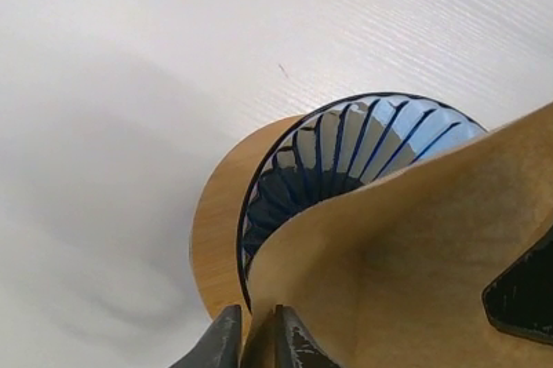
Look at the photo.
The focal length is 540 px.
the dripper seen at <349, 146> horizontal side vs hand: right
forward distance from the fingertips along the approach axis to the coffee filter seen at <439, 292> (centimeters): 1.0
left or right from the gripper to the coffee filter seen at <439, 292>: right
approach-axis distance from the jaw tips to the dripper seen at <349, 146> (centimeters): 5.7
